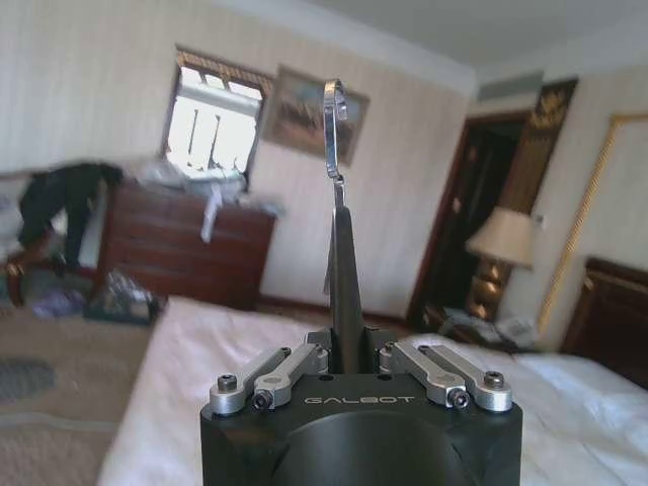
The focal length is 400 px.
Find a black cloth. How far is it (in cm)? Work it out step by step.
Pixel: (68, 187)
Opposite edges: (28, 185), (89, 217)
Span in the image = √((89 − 28)² + (217 − 185)²) = 69 px
Actual span ≈ 40.8 cm
Depth = focal length × actual span ÷ span in the image = 400 × 40.8 ÷ 69 = 236.5 cm
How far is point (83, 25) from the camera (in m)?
2.83
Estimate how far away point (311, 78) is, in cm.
330.3
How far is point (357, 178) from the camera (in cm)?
362.1
